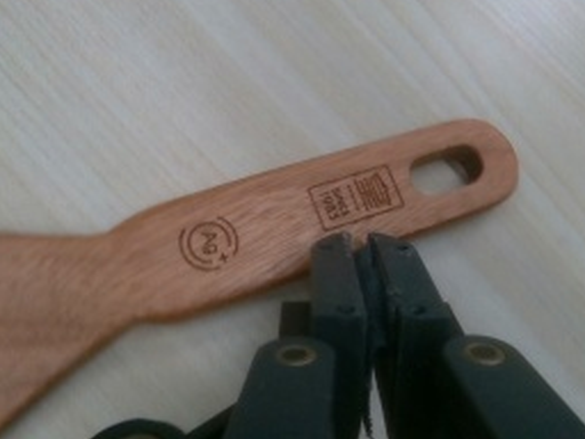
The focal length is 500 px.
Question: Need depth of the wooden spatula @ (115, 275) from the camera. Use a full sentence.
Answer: The wooden spatula @ (115, 275) sits 11.2cm from the camera.

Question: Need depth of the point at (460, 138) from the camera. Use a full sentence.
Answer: The point at (460, 138) sits 13.4cm from the camera.

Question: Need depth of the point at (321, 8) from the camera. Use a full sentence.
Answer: The point at (321, 8) sits 13.6cm from the camera.

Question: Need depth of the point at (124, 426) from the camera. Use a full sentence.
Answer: The point at (124, 426) sits 6.1cm from the camera.

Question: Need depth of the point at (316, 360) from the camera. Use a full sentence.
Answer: The point at (316, 360) sits 6.9cm from the camera.

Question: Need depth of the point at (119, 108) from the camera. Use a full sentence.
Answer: The point at (119, 108) sits 12.0cm from the camera.

